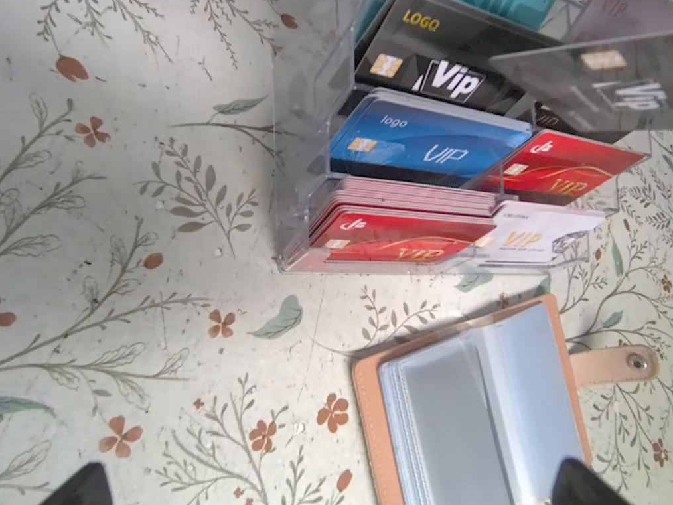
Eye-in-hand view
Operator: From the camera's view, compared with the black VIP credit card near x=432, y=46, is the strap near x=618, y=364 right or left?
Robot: right
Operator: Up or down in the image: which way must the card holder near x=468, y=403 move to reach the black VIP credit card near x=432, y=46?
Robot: up
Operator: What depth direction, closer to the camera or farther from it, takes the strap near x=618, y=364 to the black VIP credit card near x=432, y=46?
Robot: closer
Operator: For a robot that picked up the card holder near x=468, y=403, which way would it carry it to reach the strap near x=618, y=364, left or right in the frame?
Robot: right
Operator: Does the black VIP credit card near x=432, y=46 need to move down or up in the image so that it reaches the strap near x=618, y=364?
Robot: down
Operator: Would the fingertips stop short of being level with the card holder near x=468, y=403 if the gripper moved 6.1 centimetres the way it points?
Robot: yes
